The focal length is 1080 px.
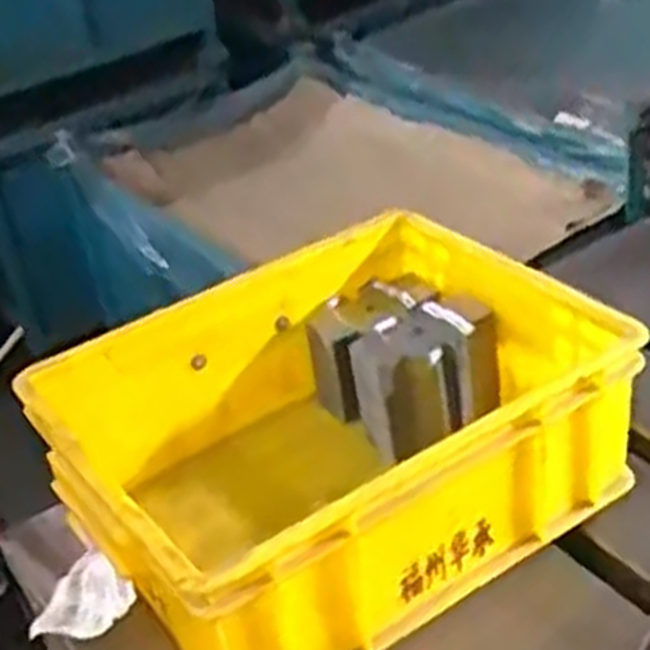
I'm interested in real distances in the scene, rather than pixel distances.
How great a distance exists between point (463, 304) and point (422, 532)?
258 mm

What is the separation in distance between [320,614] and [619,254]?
595 millimetres

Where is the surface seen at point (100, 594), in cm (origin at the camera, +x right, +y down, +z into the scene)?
(-14.5, 17.4, 69.4)

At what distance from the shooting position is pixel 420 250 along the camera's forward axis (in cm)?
90.9

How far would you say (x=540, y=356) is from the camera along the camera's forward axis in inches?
34.17

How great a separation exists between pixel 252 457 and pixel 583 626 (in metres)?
0.30

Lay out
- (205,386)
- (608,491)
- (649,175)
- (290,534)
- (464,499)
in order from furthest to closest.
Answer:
(649,175), (205,386), (608,491), (464,499), (290,534)

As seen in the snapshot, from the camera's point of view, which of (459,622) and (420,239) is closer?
(459,622)

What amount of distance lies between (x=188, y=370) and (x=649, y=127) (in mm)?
1622

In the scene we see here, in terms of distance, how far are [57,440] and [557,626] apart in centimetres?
33.8

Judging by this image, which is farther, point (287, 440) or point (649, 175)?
point (649, 175)

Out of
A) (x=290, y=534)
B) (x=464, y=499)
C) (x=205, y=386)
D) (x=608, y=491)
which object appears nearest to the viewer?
(x=290, y=534)

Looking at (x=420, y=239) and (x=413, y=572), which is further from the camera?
(x=420, y=239)

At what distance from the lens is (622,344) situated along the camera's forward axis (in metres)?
0.69

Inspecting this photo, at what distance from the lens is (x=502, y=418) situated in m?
0.64

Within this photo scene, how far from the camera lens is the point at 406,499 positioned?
2.028ft

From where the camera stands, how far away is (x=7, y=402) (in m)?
0.84

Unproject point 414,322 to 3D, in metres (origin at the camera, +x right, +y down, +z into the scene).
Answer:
(0.067, -0.001, 0.811)

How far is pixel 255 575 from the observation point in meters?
0.56

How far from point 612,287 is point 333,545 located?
1.623 ft

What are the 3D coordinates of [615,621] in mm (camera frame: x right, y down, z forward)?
(185, 189, 680)

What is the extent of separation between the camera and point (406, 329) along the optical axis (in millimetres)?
811

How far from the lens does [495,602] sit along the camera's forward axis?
68.5 centimetres
